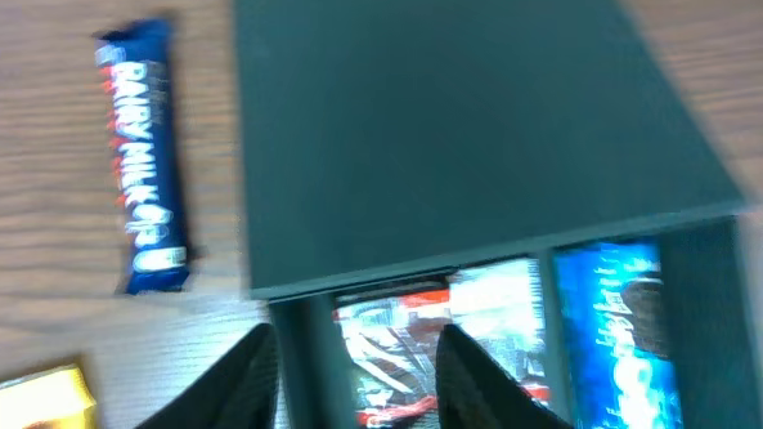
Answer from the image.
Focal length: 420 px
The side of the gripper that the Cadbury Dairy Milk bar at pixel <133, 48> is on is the left.
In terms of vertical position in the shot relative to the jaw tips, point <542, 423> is further down.
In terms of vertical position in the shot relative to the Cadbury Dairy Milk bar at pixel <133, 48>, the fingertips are further down.
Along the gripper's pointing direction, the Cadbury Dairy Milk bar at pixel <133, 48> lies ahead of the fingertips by 16cm.
